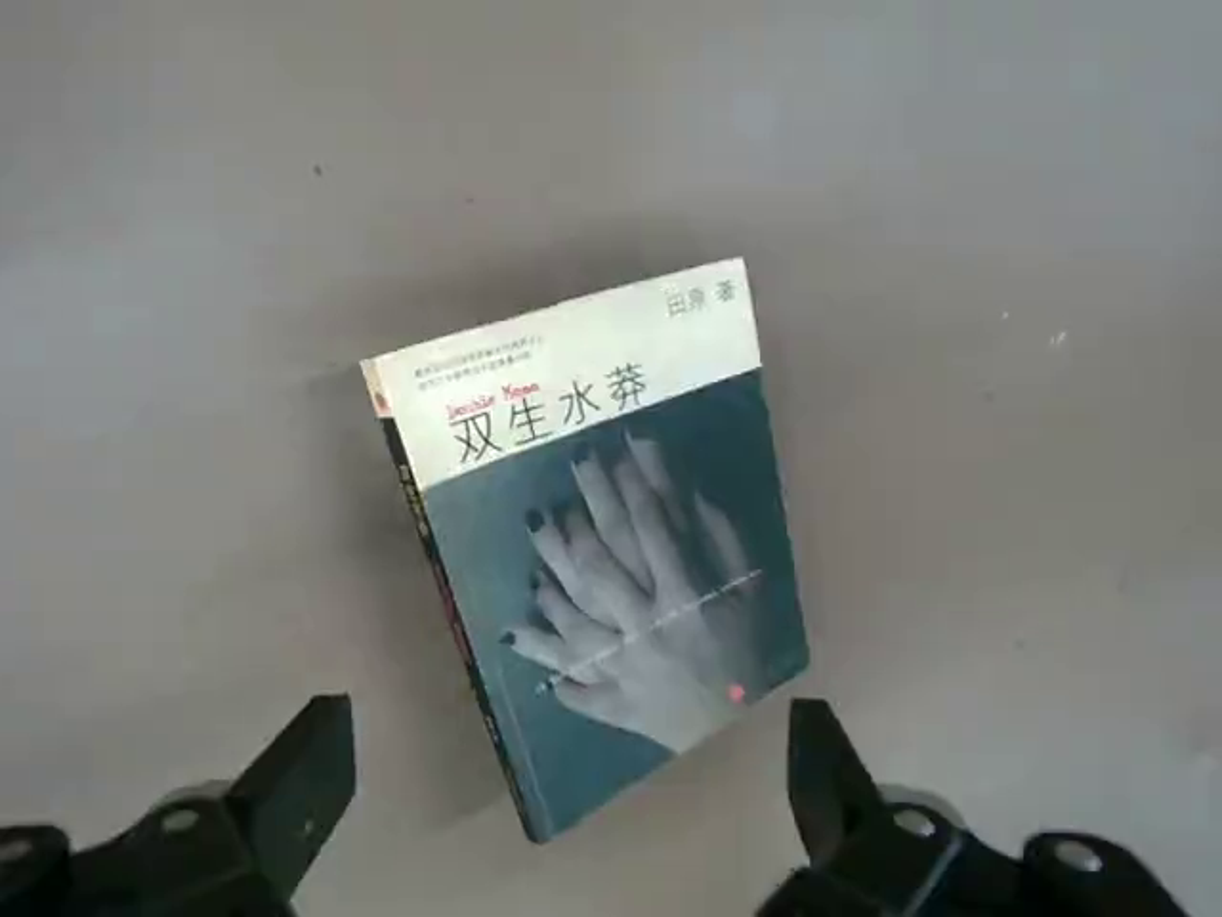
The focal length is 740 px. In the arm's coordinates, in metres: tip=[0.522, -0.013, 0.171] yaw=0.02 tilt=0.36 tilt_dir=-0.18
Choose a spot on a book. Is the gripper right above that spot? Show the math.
Book: pixel (594, 537)
Where the gripper would land: (475, 537)
Error right in the image ≈ 0.051 m
Error up in the image ≈ -0.009 m
Image right, in the arm's axes = (cos(yaw), sin(yaw)) = (cos(0.02), sin(0.02)) = (1.000, 0.020)
Image up, in the arm's axes = (-sin(yaw), cos(yaw)) = (-0.020, 1.000)
Move = error right × image right + error up × image up = 0.051 × (1.000, 0.020) + (-0.009) × (-0.020, 1.000) = (0.051, -0.008) m
New position = tip + move = (0.522, -0.013) + (0.051, -0.008) = (0.573, -0.021) m
Distance to move = √(0.051² + (-0.008)²) = 0.052 m
Lined up (within 0.02 m)? 0.052 ≥ 0.02, so no
